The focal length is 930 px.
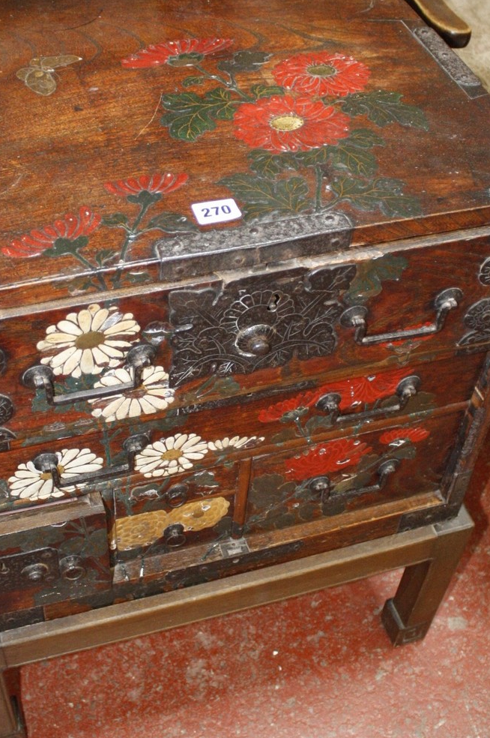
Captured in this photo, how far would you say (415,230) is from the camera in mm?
909

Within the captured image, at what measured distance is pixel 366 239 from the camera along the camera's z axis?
0.90 metres

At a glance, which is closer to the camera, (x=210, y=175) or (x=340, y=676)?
(x=210, y=175)

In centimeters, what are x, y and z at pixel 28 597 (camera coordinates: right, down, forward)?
(-25, 26, 108)

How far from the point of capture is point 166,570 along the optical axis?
3.77ft

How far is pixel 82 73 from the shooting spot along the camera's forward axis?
1052 millimetres

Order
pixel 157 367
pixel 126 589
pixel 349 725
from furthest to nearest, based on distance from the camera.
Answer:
pixel 349 725 > pixel 126 589 > pixel 157 367

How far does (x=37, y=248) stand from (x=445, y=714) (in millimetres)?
950

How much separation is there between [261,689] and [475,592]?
39 cm

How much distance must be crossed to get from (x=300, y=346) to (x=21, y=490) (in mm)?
328

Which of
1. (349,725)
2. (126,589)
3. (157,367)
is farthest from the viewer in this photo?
(349,725)

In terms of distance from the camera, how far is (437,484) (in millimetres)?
1249

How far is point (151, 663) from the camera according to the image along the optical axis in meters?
1.42

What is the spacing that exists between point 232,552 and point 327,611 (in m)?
0.38

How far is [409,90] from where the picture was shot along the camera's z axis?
1.07 meters

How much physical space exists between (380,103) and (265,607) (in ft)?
2.69

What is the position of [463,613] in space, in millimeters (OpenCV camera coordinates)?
(344, 385, 1507)

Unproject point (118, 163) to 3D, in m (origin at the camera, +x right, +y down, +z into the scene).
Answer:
(-0.13, -0.21, 0.94)

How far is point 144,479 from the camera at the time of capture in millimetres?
1036

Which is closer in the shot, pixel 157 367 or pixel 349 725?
pixel 157 367

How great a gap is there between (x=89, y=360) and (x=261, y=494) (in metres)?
0.35

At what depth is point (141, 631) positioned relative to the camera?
3.95 feet

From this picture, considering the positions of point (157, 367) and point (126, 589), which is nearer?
point (157, 367)
